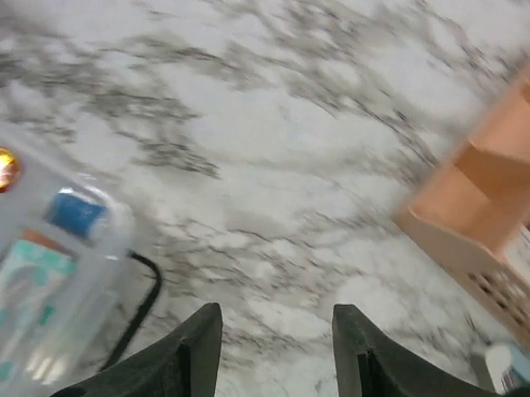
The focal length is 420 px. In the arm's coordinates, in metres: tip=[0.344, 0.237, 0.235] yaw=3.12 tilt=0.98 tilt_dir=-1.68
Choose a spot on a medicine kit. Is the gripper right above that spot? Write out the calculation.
Medicine kit: pixel (42, 238)
Spot straight below the gripper: (252, 304)
Offset right in the picture ≈ -0.121 m
Offset up in the picture ≈ 0.038 m
Picture right, in the arm's axes = (cos(yaw), sin(yaw)) = (cos(3.12), sin(3.12)) = (-1.000, 0.022)
Picture up, in the arm's axes = (-sin(yaw), cos(yaw)) = (-0.022, -1.000)
Move = offset right * picture right + offset up * picture up = -0.121 * (-1.000, 0.022) + 0.038 * (-0.022, -1.000) = (0.120, -0.041) m
Target = tip + move = (0.344, 0.237) + (0.120, -0.041) = (0.464, 0.196) m
Length of the move = sqrt(0.120^2 + (-0.041)^2) = 0.127 m
Lined up (within 0.02 m)? 0.127 >= 0.02, so no
